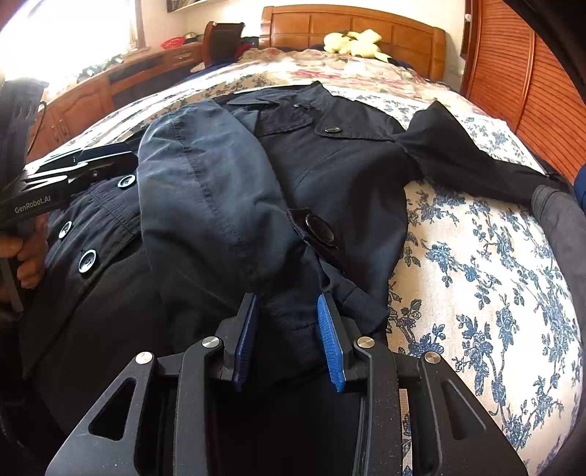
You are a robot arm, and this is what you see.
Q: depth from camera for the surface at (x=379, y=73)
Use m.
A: 0.928 meters
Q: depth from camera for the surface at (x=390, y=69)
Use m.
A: 0.949 meters
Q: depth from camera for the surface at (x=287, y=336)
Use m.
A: 0.113 meters
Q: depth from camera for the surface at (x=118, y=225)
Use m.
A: 0.162 meters
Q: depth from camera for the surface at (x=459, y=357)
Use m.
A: 0.095 meters
